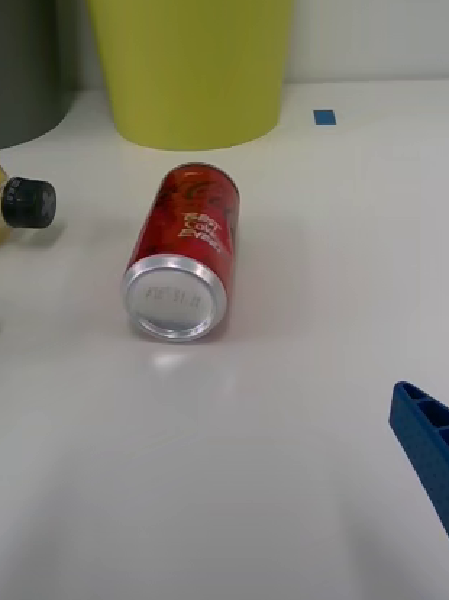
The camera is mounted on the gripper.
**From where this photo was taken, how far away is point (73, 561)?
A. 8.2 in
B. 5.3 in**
A

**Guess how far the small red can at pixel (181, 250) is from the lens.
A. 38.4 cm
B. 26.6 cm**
B

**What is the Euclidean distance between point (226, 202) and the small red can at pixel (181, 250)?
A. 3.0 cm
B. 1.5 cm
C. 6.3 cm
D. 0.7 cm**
C

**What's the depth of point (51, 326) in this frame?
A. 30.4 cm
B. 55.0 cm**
A

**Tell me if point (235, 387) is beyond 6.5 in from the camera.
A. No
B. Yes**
B

